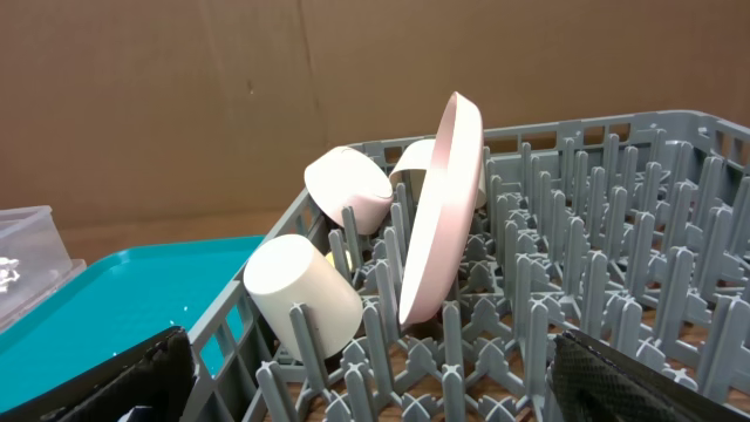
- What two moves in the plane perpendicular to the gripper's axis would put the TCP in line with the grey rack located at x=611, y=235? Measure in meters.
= right: 0.231 and down: 0.104
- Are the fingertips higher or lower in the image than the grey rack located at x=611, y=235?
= lower
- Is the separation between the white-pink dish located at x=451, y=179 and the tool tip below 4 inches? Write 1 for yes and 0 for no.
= 0
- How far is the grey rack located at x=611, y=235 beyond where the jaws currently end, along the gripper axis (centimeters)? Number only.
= 25.3
